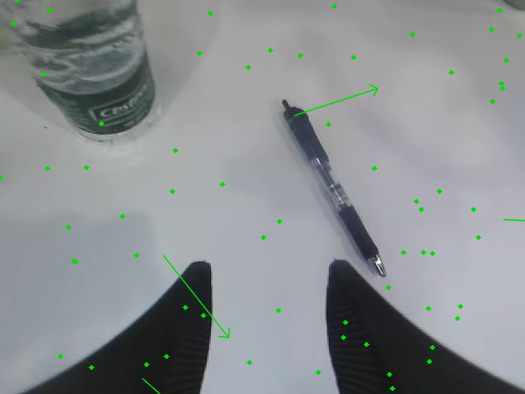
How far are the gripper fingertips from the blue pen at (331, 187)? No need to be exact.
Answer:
18cm
